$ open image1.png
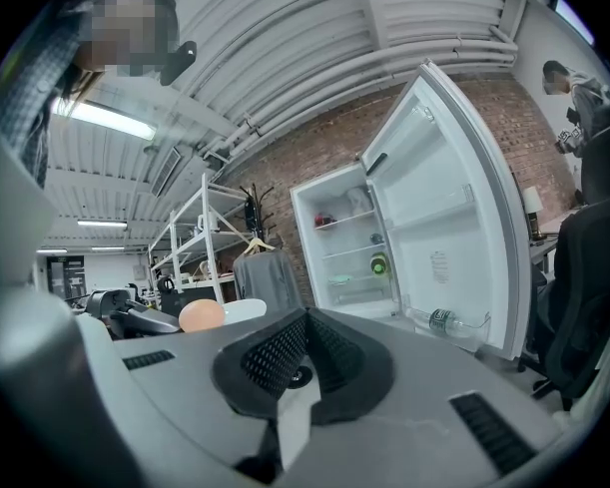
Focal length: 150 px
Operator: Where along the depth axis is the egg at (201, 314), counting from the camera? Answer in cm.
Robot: 13.6
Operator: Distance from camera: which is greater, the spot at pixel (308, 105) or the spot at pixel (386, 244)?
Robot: spot at pixel (308, 105)
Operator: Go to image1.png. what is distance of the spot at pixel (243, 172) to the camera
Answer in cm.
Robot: 187.0
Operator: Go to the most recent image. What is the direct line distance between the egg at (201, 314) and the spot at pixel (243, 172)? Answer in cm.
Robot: 216.2
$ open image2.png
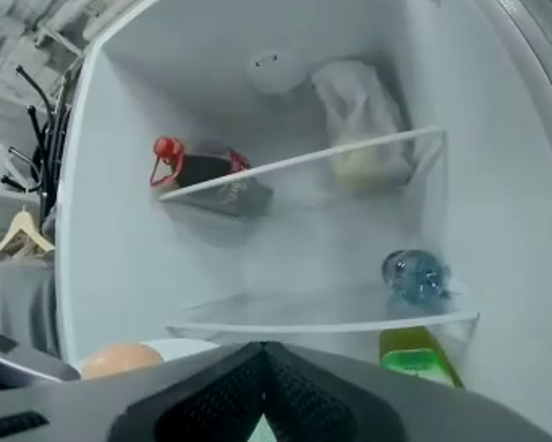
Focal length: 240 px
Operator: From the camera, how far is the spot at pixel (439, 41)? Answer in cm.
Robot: 18.3
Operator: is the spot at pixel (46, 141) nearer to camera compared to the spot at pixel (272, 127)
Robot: No
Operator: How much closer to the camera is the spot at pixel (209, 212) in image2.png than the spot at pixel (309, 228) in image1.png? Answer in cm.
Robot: 44.2
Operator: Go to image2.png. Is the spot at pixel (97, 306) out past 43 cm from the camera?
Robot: No
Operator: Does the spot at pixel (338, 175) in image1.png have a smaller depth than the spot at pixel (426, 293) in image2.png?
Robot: No
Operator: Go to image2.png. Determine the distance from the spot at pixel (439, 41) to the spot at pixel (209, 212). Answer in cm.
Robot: 44.9
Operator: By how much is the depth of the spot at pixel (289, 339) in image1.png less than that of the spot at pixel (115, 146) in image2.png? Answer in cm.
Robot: 21.5
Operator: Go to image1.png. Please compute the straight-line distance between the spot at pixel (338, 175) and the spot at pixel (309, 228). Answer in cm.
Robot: 35.5
